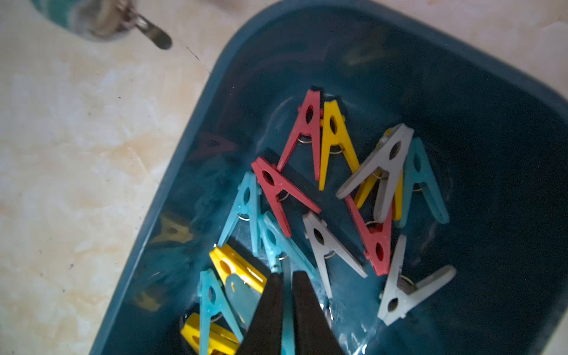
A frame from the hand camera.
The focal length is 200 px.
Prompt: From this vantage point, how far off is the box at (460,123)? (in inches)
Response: 4.2 inches

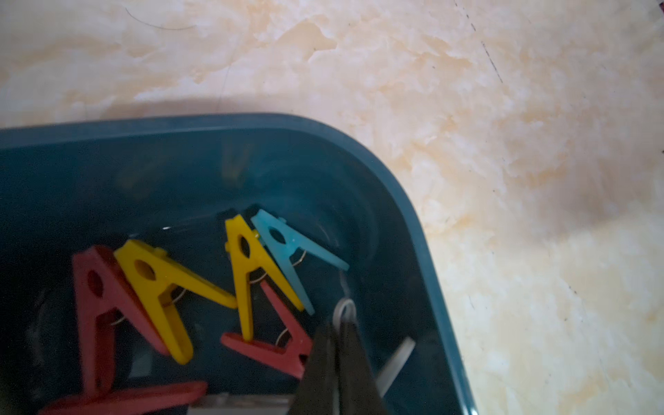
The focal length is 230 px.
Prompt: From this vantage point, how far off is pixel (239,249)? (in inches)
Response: 4.4 inches

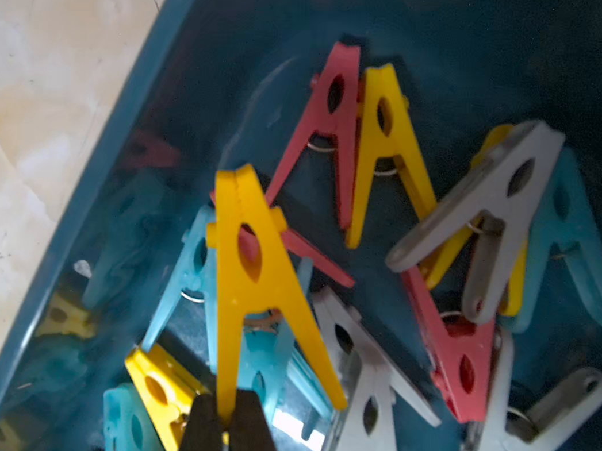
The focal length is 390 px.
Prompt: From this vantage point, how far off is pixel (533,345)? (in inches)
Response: 6.1 inches

